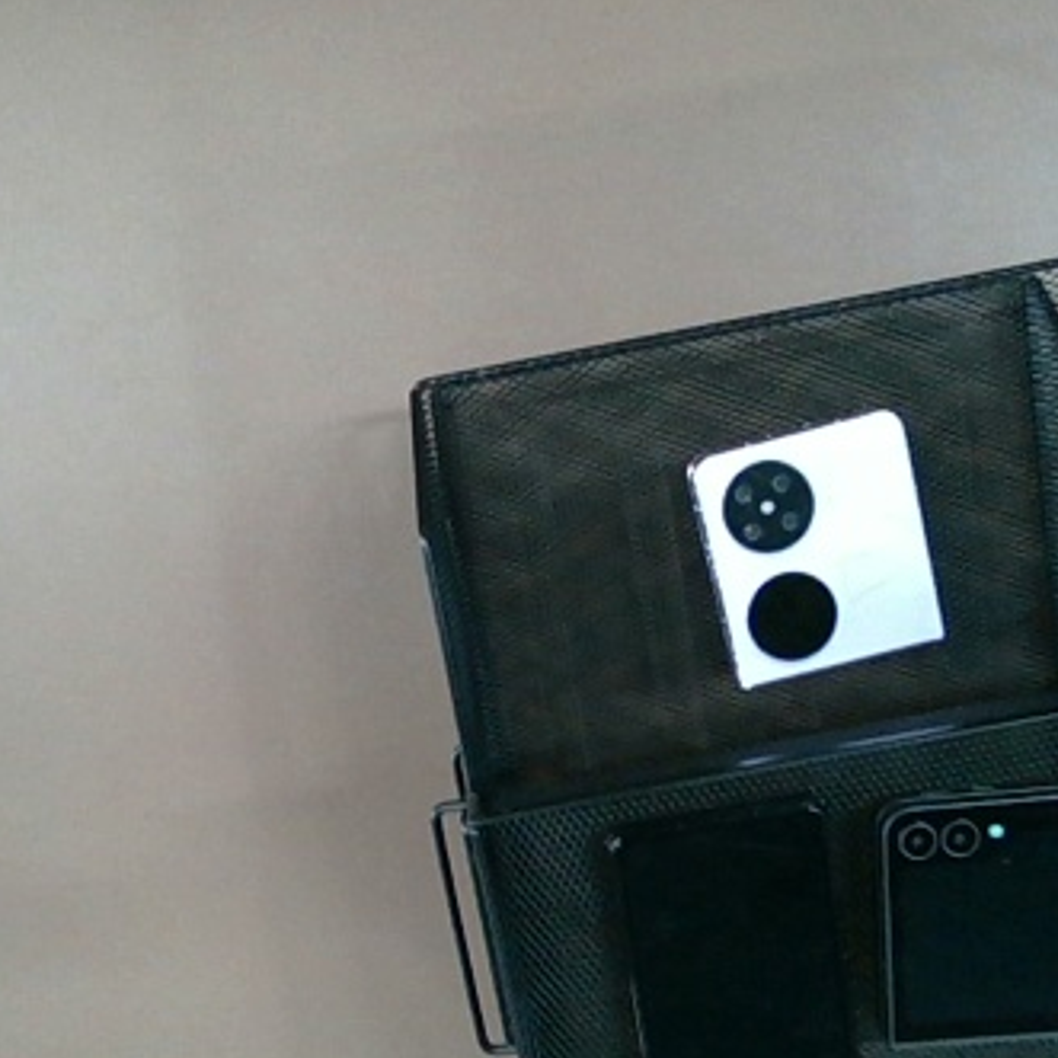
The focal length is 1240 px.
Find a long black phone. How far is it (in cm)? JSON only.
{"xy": [736, 976], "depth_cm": 40.8}
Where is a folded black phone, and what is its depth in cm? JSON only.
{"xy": [995, 915], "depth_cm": 39.5}
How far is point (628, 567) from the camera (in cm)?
51.7
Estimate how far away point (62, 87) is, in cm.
49.0
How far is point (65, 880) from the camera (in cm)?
55.2
